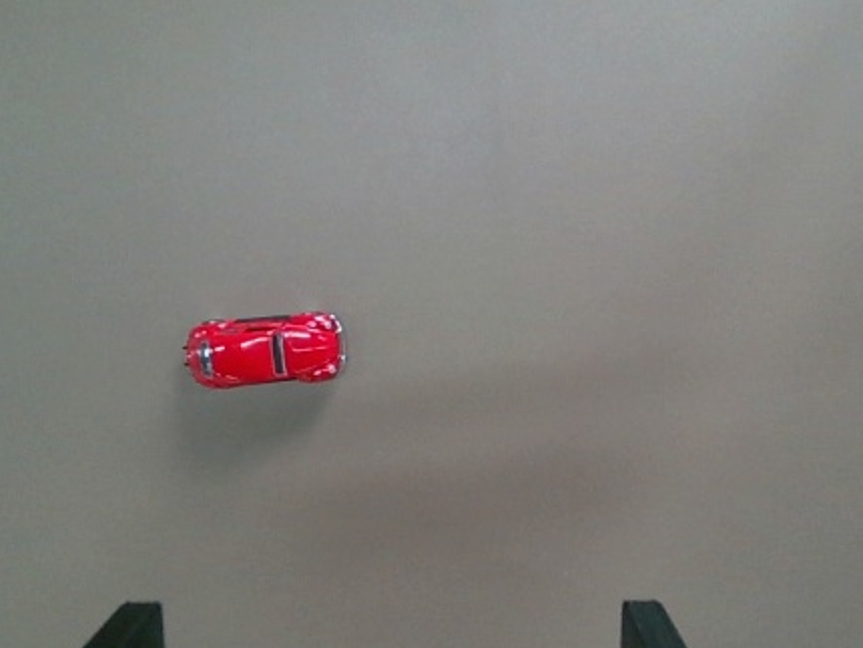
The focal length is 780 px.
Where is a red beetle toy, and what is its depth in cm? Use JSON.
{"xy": [265, 350], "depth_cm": 50.8}
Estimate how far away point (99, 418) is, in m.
0.565
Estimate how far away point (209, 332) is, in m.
0.516
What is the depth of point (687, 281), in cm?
56.0
